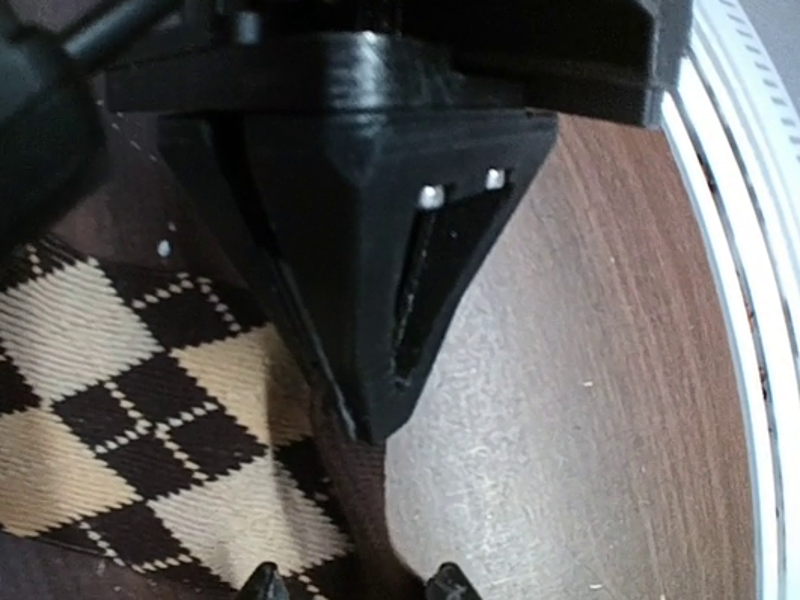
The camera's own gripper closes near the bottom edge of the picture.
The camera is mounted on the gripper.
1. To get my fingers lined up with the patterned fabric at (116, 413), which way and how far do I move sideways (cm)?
Seen from the wrist camera, the patterned fabric at (116, 413) is offset from the fingertips by 5.9 cm left.
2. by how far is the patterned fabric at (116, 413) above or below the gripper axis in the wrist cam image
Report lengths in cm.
In the tool frame, the up-or-down offset from the tool line to the patterned fabric at (116, 413) is 2.0 cm up.
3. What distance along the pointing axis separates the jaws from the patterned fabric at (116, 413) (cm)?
The fingertips would come level with the patterned fabric at (116, 413) after a forward move of 3.1 cm.
